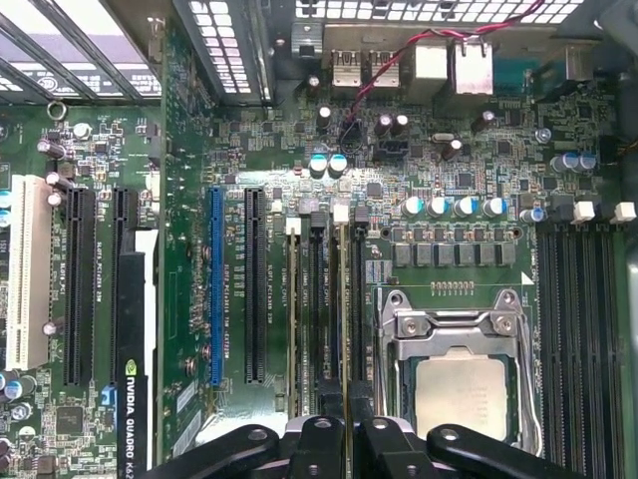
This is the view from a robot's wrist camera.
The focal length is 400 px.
- Distance of the motherboard at pixel column 299, row 161 relative to point column 568, row 79? Answer in a sentence.
- The Euclidean distance from point column 568, row 79 to the motherboard at pixel column 299, row 161 measures 12.8 cm.
- How far into the scene is point column 205, row 208, counting from the camera? Use a full sentence.
- The distance from the camera to point column 205, row 208 comes out to 16.8 cm.
- How far off is the motherboard at pixel column 299, row 161 from whoever took this picture? Answer in a sentence.
- The motherboard at pixel column 299, row 161 sits 19.3 cm from the camera.
